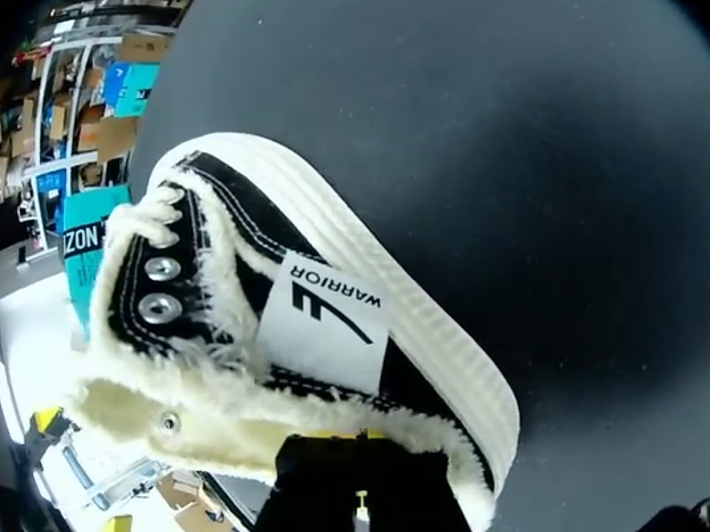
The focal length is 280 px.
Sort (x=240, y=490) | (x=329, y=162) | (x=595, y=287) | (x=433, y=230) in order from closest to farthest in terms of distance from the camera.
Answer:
(x=595, y=287)
(x=433, y=230)
(x=329, y=162)
(x=240, y=490)

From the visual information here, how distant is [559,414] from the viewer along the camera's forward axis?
79 mm

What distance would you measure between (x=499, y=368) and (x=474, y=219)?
5.8 centimetres

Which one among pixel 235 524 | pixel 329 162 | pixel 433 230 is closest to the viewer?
pixel 433 230

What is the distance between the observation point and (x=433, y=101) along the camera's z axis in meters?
0.089

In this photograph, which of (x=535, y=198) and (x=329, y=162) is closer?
(x=535, y=198)

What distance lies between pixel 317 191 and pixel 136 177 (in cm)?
43.9

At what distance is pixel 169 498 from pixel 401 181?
1.837 meters

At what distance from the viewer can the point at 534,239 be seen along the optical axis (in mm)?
80

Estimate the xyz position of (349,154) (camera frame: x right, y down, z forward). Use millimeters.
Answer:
(-2, -49, 115)

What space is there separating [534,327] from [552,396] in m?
0.032

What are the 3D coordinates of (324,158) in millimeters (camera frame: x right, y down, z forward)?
(-14, -50, 123)

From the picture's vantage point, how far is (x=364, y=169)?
0.112 m

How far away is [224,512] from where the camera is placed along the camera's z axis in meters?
0.841

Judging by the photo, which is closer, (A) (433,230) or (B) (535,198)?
(B) (535,198)

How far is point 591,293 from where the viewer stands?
0.070 m

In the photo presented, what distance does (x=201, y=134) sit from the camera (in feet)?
0.617

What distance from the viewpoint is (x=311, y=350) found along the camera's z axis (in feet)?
0.220

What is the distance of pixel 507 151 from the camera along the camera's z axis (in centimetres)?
7.9

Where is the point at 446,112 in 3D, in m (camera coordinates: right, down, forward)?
(0.033, -0.058, 0.088)

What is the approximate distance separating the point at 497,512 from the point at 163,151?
1.437ft

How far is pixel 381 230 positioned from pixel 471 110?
0.198ft

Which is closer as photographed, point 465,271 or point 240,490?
point 465,271
